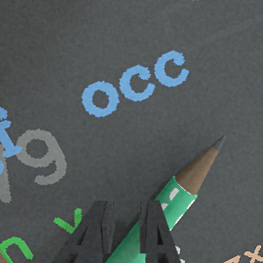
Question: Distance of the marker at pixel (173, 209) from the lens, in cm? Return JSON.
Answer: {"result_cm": 12.0}

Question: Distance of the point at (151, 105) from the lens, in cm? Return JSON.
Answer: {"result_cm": 11.7}

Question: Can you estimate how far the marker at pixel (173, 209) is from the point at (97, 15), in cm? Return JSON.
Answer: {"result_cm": 7.1}

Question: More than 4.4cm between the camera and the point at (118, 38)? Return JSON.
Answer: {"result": true}

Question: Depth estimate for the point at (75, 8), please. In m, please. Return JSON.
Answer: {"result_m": 0.102}

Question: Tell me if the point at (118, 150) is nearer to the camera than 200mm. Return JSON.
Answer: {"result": true}

